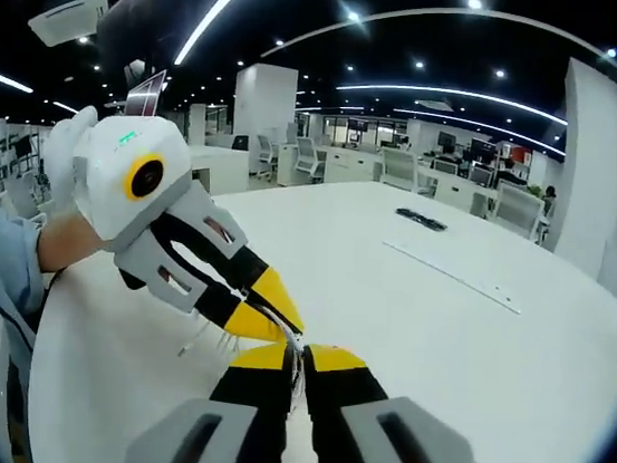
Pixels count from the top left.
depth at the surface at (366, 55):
3.42 m.
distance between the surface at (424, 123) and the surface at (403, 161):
4.14 m.
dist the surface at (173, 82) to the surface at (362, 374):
6.46 m.
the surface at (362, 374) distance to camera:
0.08 m.
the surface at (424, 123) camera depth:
5.11 m.
